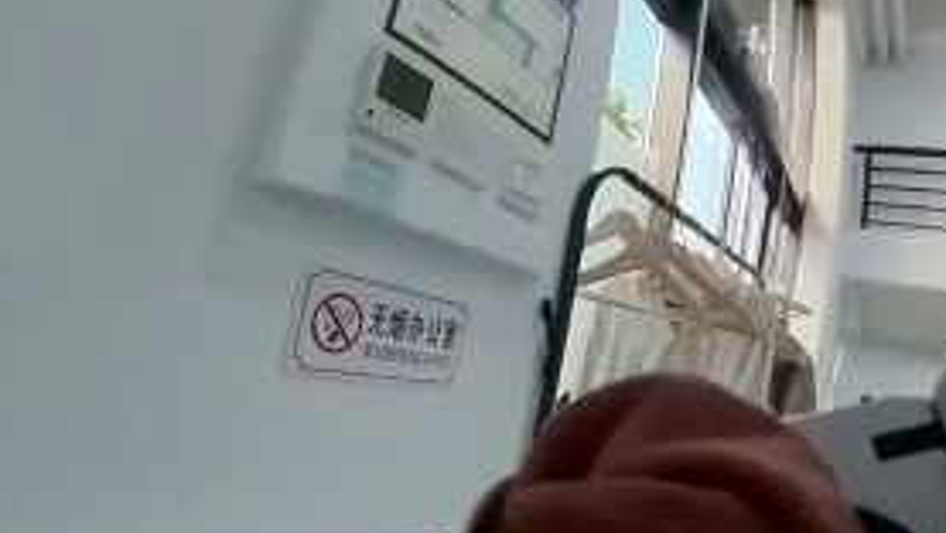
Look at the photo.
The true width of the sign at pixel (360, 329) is 10.8 cm.
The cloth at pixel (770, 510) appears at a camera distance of 8.9 cm.
